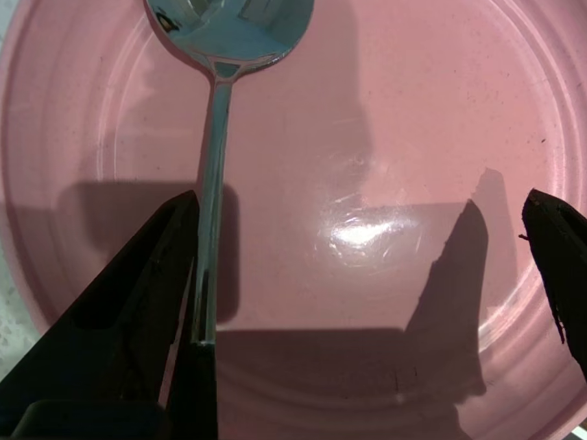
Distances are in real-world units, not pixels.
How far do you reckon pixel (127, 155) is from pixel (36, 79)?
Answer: 2.9 centimetres
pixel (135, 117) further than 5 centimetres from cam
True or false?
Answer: true
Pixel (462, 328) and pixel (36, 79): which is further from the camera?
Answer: pixel (462, 328)
